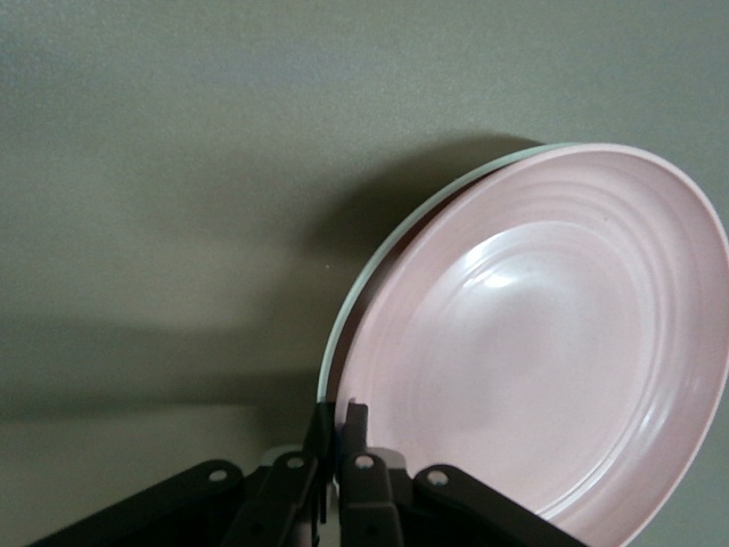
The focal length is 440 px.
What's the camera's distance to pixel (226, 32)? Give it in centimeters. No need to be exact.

Approximately 14 centimeters

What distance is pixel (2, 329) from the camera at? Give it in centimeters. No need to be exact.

Approximately 15 centimeters

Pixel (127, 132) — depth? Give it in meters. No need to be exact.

Approximately 0.14 meters

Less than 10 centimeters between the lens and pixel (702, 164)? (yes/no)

No

